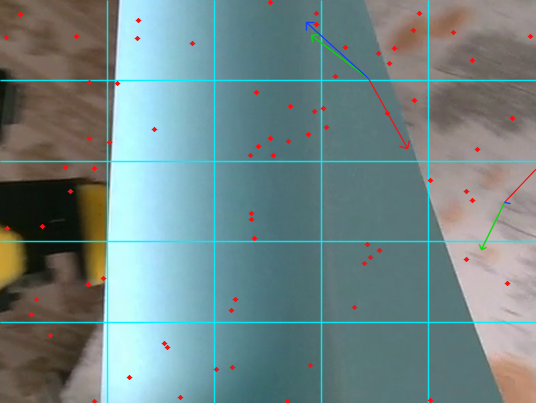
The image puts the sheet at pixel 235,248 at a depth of 7cm.
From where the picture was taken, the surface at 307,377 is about 7cm away.
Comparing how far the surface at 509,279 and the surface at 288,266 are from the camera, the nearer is the surface at 288,266.
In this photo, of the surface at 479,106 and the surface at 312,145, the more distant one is the surface at 479,106.
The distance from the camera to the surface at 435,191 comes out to 40cm.
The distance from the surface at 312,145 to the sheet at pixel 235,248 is 2cm.
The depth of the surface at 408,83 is 48cm.
